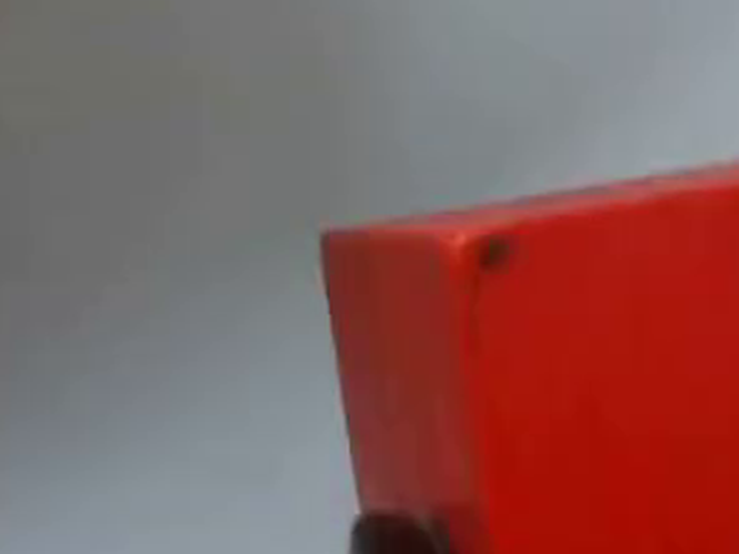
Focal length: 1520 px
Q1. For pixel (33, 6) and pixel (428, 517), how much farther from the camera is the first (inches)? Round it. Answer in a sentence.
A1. Pixel (33, 6) is farther by 4 inches.

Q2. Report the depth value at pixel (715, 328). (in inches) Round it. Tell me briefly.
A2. Maybe 4 inches.

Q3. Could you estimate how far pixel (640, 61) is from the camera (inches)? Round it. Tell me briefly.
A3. 10 inches, roughly.

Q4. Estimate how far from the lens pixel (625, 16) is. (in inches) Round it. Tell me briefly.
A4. Close to 10 inches.

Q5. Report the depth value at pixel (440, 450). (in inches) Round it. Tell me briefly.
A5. 4 inches or so.

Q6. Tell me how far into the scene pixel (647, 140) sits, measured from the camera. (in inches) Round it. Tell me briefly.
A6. 10 inches from the camera.

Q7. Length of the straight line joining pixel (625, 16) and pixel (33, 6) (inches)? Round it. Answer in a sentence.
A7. It's about 4 inches.

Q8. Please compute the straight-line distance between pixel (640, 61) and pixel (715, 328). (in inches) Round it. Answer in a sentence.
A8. It comes to 6 inches.

